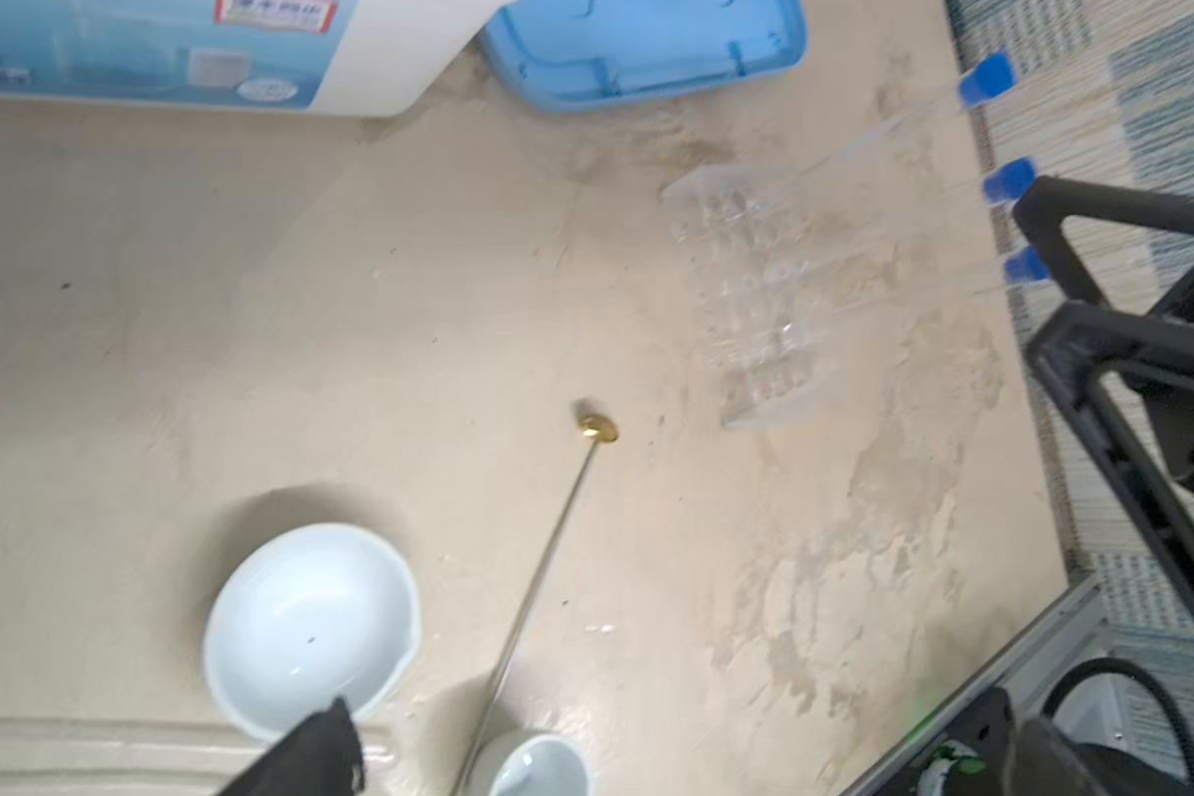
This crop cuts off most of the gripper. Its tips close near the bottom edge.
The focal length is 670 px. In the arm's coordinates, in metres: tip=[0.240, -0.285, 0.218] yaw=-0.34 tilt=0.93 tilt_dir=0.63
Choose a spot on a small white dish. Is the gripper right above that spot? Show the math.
Small white dish: at (312, 636)
Spot straight below the gripper: (343, 639)
Gap right in the image ~ -0.011 m
Gap up in the image ~ 0.001 m
Image right, in the arm's axes = (cos(yaw), sin(yaw)) = (cos(-0.34), sin(-0.34)) = (0.943, -0.333)
Image up, in the arm's axes = (-sin(yaw), cos(yaw)) = (0.333, 0.943)
Move = gap right * image right + gap up * image up = -0.011 * (0.943, -0.333) + 0.001 * (0.333, 0.943) = (-0.010, 0.005) m
New position = tip + move = (0.240, -0.285) + (-0.010, 0.005) = (0.230, -0.280) m
Length of the move = sqrt((-0.010)**2 + 0.005**2) = 0.011 m
Lined up (within 0.02 m)? 0.011 < 0.02, so yes
